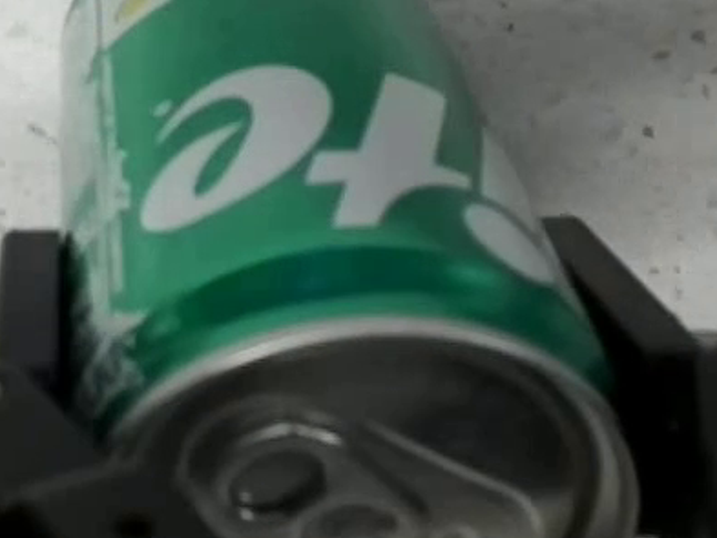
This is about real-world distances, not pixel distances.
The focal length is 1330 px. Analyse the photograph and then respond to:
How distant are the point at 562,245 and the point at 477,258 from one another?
3.3 cm

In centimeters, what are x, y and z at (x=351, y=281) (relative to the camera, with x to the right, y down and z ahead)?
(-0.1, 0.1, 13.1)

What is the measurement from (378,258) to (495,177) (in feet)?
0.088

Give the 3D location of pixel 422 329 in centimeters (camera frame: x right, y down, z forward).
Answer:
(0.5, 0.5, 12.9)

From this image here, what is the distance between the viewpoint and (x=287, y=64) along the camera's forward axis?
15.8cm

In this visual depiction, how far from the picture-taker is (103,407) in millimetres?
132

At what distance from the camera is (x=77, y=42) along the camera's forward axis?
0.191m

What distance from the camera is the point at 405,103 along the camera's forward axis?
0.156 metres

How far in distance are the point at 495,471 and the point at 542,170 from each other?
11.4 centimetres

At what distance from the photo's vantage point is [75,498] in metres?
0.096

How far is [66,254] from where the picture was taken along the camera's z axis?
0.160m

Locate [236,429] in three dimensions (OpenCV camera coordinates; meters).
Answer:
(-0.012, 0.016, 0.131)

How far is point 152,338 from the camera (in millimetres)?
131

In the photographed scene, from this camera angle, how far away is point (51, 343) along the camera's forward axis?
0.449 ft

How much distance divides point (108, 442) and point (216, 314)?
0.054 ft

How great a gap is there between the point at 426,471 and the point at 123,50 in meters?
0.070

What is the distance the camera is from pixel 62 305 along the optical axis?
0.489 feet

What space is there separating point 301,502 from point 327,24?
61 millimetres

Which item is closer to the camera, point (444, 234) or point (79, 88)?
point (444, 234)
